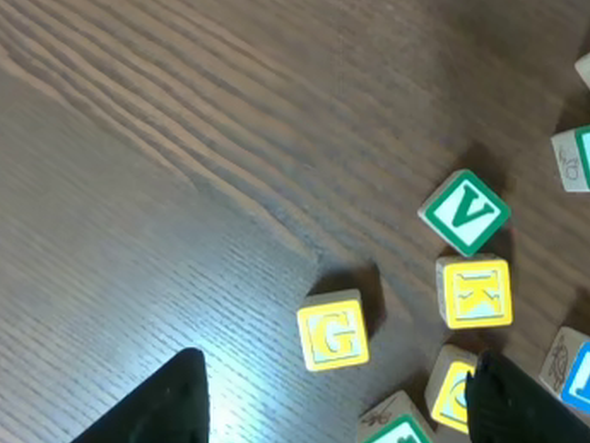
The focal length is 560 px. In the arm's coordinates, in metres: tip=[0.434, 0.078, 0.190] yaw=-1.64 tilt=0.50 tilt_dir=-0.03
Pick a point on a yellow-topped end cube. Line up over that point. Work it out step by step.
Yellow-topped end cube: at (332, 313)
Going straight down, the gripper lands at: (339, 265)
Offset right in the picture ≈ -0.003 m
Offset up in the picture ≈ -0.019 m
Picture right, in the arm's axes = (cos(yaw), sin(yaw)) = (cos(-1.64), sin(-1.64)) = (-0.069, -0.998)
Picture up, in the arm's axes = (-sin(yaw), cos(yaw)) = (0.998, -0.069)
Move = offset right * picture right + offset up * picture up = -0.003 * (-0.069, -0.998) + (-0.019) * (0.998, -0.069) = (-0.019, 0.004) m
Target = tip + move = (0.434, 0.078) + (-0.019, 0.004) = (0.415, 0.082) m
Distance to move = sqrt((-0.019)^2 + 0.004^2) = 0.019 m
Lined up to begin with (within 0.02 m)? 0.019 < 0.02, so yes
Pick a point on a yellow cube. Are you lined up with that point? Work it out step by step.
Yellow cube: at (472, 277)
Going straight down, the gripper lands at: (339, 265)
Offset right in the picture ≈ 0.062 m
Offset up in the picture ≈ -0.002 m
Picture right, in the arm's axes = (cos(yaw), sin(yaw)) = (cos(-1.64), sin(-1.64)) = (-0.069, -0.998)
Picture up, in the arm's axes = (-sin(yaw), cos(yaw)) = (0.998, -0.069)
Move = offset right * picture right + offset up * picture up = 0.062 * (-0.069, -0.998) + (-0.002) * (0.998, -0.069) = (-0.006, -0.062) m
Target = tip + move = (0.434, 0.078) + (-0.006, -0.062) = (0.428, 0.016) m
Distance to move = sqrt((-0.006)^2 + (-0.062)^2) = 0.062 m
Lined up (within 0.02 m)? 0.062 >= 0.02, so no
